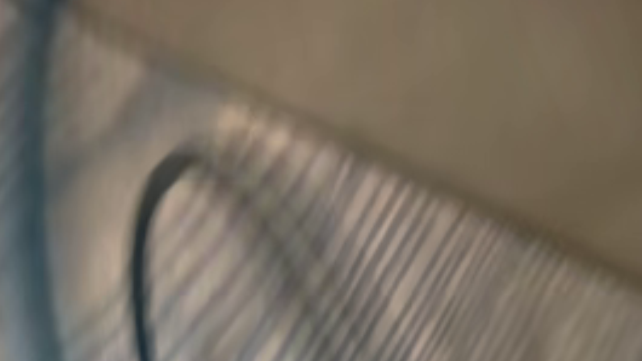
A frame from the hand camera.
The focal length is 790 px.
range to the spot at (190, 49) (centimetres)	24
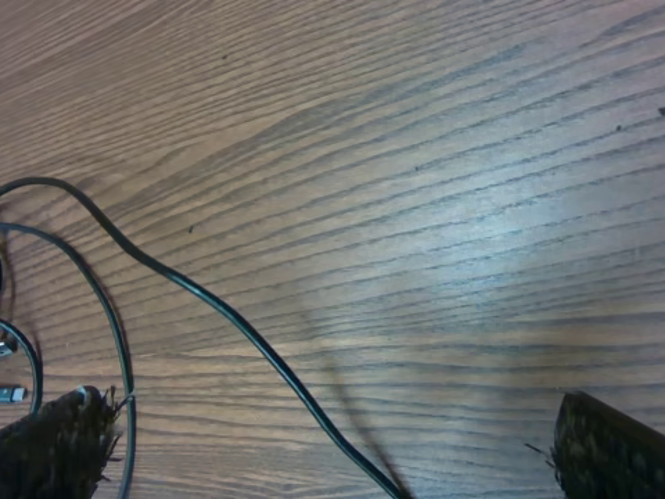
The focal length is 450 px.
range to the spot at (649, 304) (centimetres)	17
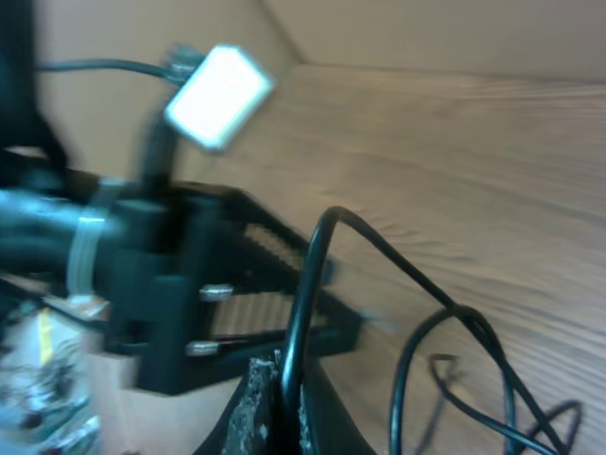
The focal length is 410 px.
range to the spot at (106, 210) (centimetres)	17
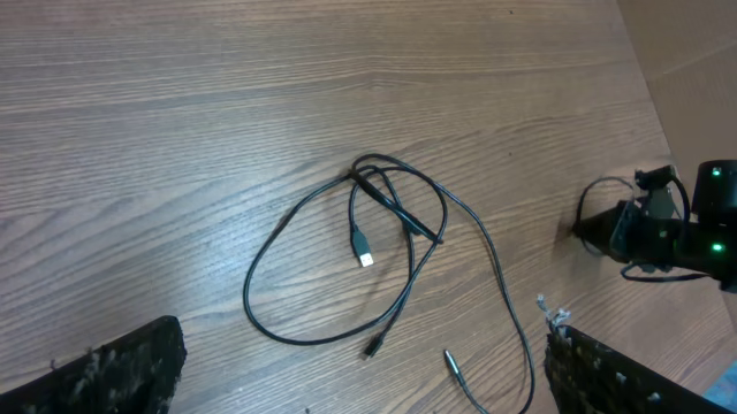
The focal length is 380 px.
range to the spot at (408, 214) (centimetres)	46
